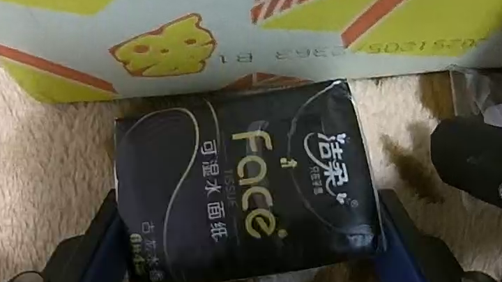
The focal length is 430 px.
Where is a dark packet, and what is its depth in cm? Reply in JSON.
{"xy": [248, 184], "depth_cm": 10.0}
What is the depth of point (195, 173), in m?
0.10
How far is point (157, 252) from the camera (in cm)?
9.6
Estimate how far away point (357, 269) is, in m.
0.11
